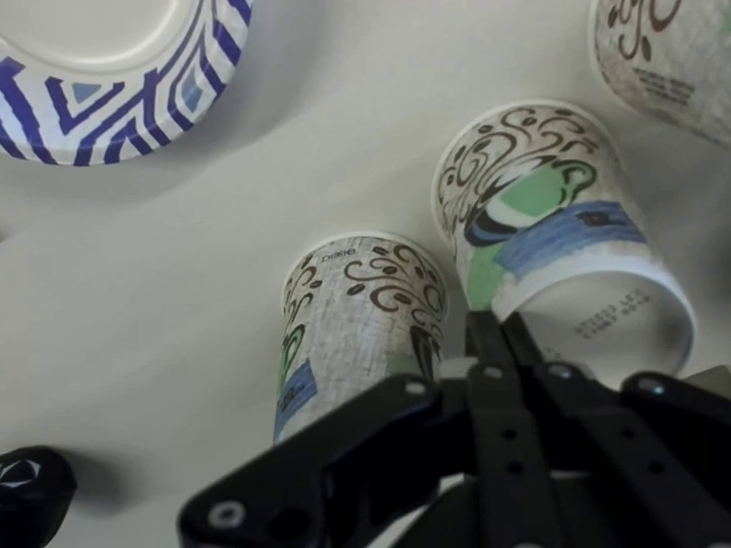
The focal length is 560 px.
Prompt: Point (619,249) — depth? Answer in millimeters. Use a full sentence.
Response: Relative to the camera, point (619,249) sits at a depth of 154 millimeters.

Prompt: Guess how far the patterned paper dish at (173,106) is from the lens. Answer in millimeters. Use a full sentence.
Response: The camera sees the patterned paper dish at (173,106) at a depth of 204 millimeters.

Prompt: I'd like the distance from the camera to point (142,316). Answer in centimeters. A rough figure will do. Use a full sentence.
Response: Along the camera's viewing axis, point (142,316) is 30 centimeters out.

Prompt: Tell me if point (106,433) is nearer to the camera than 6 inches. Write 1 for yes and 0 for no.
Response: 0

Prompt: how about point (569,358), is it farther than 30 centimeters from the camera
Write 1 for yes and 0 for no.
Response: 0

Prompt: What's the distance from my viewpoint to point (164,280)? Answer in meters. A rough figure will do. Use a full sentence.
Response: From the lens, point (164,280) is about 0.29 meters away.

